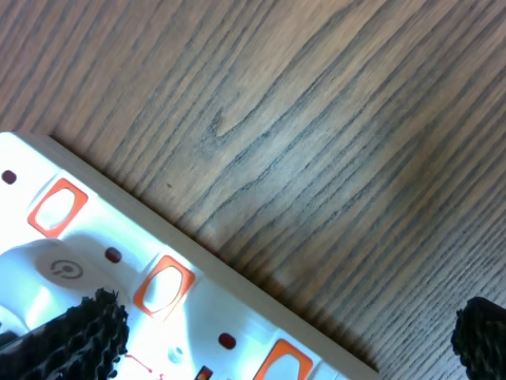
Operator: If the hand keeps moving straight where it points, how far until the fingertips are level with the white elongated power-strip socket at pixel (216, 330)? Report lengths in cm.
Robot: about 2.0cm
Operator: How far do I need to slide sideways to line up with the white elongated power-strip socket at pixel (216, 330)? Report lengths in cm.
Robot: left: 3.0cm
